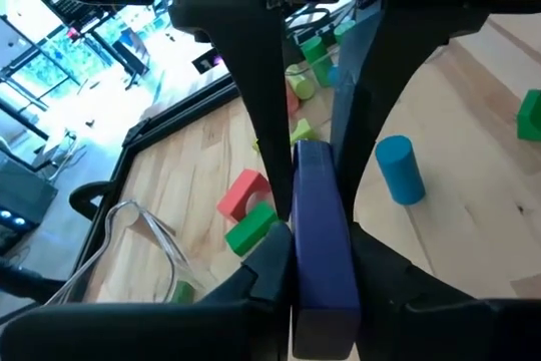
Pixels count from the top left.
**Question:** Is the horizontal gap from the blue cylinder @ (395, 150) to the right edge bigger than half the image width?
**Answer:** no

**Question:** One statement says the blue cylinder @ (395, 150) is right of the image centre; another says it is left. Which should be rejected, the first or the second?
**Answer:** the second

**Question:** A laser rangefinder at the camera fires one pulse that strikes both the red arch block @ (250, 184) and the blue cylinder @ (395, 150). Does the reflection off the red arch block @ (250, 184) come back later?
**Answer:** yes

